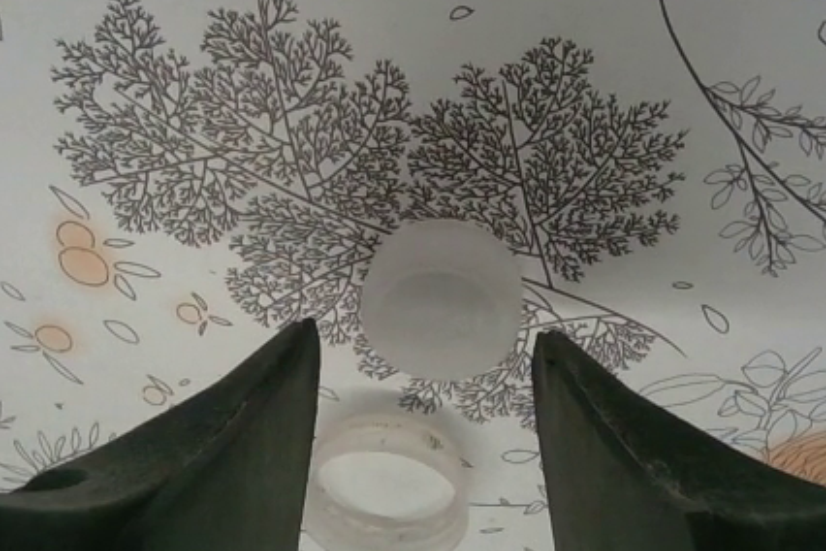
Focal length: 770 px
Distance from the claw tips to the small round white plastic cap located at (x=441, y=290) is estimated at 11mm.
